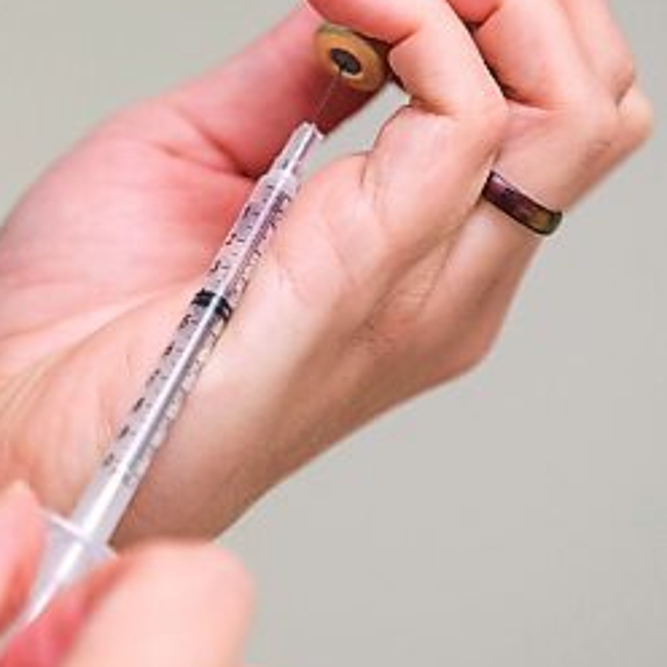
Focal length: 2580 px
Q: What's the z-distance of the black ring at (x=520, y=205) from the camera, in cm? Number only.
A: 43.8
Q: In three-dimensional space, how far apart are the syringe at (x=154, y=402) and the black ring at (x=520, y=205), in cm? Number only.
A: 7.3
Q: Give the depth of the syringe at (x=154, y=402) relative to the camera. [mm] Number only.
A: 416
